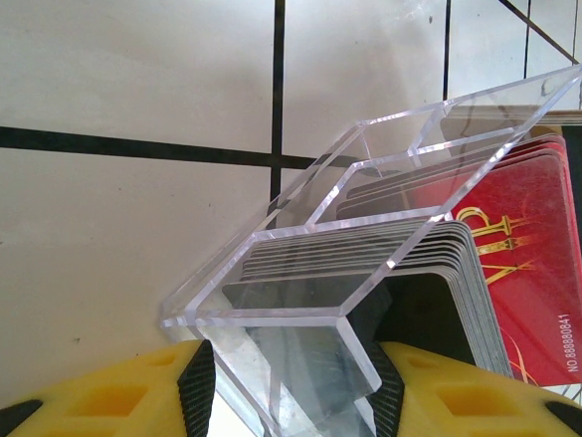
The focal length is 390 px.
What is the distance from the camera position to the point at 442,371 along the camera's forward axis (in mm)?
74

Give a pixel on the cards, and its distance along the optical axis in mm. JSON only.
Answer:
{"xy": [527, 252], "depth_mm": 102}

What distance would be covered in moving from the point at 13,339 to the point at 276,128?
82 millimetres

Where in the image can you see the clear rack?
[269, 303]

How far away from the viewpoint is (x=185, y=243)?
0.10m

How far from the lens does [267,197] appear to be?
117 mm

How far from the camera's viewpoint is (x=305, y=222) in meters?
0.10

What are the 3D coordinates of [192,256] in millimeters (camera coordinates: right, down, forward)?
(-25, 10, 102)

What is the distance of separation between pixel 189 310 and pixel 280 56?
3.02 inches

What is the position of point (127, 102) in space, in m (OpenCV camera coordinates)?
(-0.037, -0.026, 0.088)

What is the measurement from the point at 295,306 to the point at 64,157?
0.186 ft

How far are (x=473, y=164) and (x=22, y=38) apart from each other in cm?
9.7

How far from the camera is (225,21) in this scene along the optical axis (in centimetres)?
10.3

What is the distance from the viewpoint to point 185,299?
0.332 feet

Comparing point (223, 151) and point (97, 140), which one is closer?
point (97, 140)

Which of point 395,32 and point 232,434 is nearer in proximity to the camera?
point 232,434

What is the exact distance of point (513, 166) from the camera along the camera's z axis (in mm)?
94

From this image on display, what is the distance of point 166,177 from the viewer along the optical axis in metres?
0.10

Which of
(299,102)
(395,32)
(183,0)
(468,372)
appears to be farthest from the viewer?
(395,32)
